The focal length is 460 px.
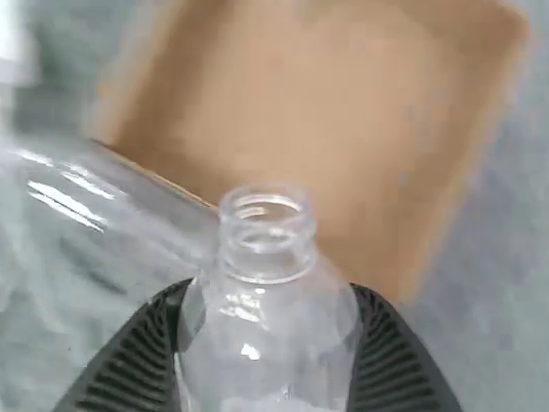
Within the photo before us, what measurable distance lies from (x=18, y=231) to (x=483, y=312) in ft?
0.88

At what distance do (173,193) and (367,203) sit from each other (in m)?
0.12

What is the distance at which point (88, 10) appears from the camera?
0.854ft

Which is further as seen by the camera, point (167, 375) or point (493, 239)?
point (493, 239)

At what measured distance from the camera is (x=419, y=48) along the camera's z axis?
289mm

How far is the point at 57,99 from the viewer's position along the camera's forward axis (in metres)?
0.25

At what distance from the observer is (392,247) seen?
27.2 centimetres

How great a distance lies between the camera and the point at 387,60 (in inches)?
11.37

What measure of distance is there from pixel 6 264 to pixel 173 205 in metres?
0.09

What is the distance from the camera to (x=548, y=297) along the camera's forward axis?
0.957 ft

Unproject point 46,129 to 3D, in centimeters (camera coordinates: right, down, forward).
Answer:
(-12.1, -4.0, 25.1)

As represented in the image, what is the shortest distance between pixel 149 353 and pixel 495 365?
0.25 metres

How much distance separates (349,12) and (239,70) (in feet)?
0.25

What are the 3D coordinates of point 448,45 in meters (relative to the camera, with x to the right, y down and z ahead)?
(0.107, -0.098, 0.288)

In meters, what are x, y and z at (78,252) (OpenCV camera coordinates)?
(-0.104, 0.025, 0.247)

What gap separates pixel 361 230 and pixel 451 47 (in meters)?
0.12

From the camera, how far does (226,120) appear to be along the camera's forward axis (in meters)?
0.28

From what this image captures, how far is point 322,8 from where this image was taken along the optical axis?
0.28m

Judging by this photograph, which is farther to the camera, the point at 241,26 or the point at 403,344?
the point at 241,26

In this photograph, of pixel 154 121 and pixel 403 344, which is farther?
pixel 154 121

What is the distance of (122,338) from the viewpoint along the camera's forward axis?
0.333ft
